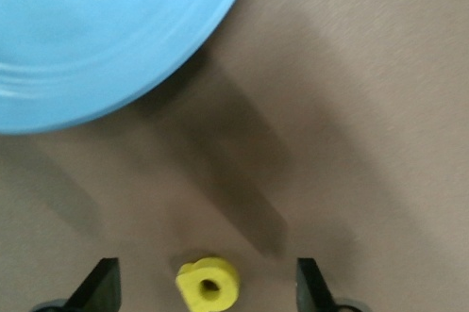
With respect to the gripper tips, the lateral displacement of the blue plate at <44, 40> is 6cm left.
